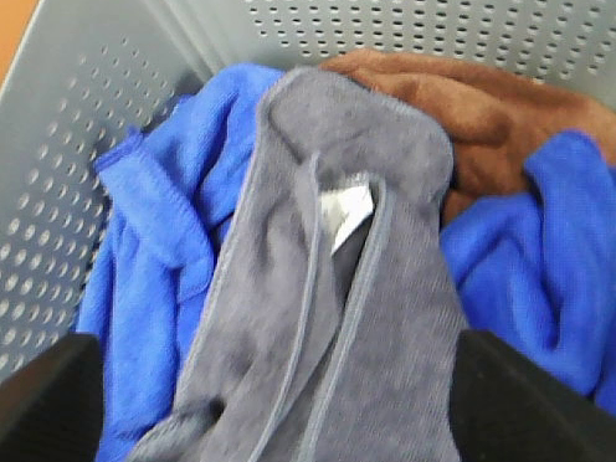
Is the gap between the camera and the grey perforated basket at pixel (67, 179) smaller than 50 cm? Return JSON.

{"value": true}

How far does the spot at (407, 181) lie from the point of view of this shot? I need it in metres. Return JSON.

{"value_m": 0.255}

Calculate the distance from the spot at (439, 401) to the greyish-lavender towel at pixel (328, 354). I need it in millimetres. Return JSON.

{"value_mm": 42}

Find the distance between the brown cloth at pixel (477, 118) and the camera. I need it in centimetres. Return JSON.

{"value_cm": 30.8}

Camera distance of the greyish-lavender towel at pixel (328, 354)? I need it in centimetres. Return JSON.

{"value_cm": 22.3}

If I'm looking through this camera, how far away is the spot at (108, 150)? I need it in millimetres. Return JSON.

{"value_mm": 275}

